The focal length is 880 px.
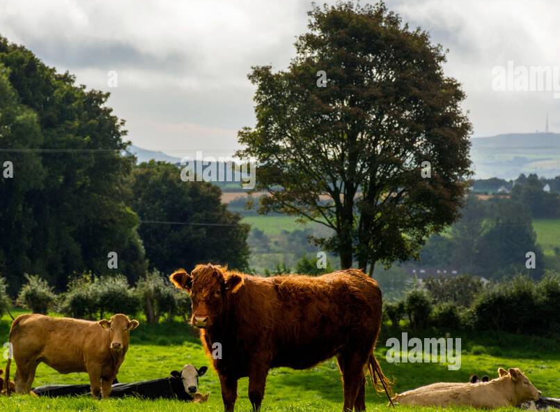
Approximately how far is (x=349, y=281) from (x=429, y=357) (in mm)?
24190

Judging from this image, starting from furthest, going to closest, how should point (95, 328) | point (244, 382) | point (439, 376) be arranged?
point (439, 376)
point (244, 382)
point (95, 328)

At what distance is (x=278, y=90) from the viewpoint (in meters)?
41.9

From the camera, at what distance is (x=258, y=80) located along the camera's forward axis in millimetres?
42228

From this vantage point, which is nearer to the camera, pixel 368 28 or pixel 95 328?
pixel 95 328

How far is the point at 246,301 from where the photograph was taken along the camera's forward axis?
12.4 metres

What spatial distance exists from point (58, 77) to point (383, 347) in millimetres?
50161

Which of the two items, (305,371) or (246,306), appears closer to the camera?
(246,306)

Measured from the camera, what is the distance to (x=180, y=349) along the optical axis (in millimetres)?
35294

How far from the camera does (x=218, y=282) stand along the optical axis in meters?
12.1

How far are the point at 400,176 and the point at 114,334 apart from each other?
24773 mm

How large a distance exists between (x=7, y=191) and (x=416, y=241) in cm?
3764

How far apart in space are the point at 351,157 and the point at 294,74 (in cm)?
468

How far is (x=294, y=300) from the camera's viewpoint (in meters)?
12.8

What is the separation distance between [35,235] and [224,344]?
60.8m

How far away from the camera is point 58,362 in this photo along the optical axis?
1860 cm

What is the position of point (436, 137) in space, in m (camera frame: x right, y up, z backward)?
(7.13, 3.12, -40.81)

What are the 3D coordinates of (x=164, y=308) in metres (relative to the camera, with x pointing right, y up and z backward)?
(-5.48, -4.87, -41.58)

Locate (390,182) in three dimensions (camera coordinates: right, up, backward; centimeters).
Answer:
(506, 109, -4092)

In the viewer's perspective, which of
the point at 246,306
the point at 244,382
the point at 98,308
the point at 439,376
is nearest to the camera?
the point at 246,306

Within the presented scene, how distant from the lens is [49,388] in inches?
743

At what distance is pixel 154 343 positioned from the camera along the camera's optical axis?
37.0m
